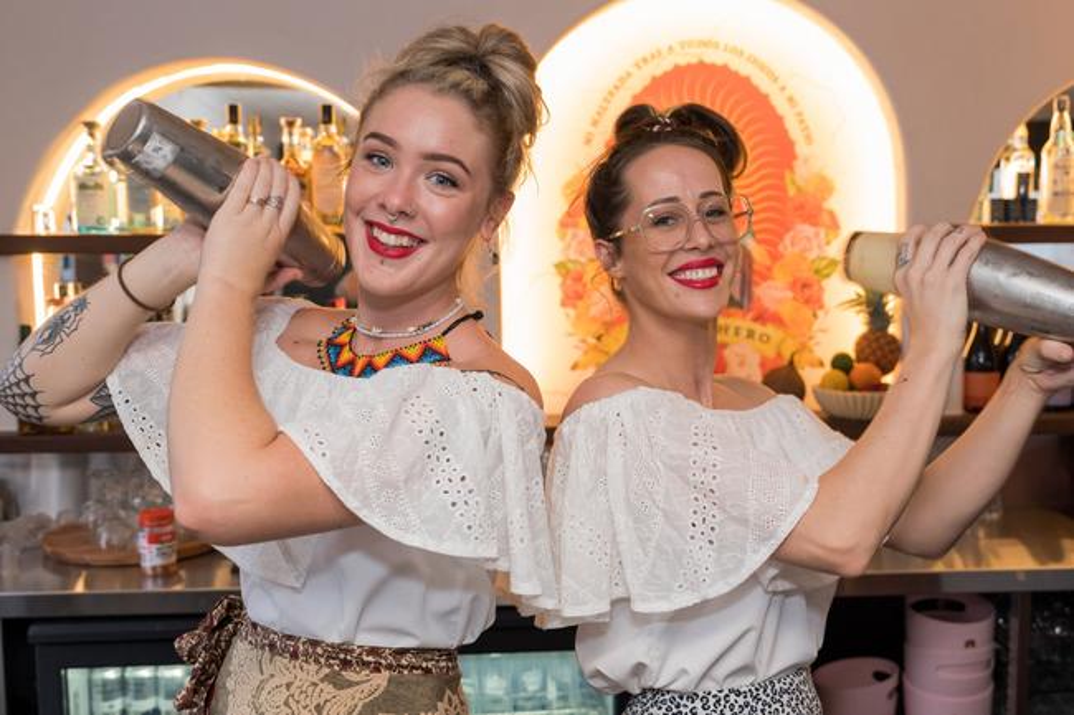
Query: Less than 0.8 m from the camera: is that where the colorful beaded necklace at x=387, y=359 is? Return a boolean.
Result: false
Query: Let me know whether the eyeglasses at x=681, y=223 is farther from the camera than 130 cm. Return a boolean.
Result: true
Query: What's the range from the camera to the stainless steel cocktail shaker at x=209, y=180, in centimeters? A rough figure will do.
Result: The depth is 173 cm.
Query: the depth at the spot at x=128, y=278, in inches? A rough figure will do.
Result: Approximately 72 in.
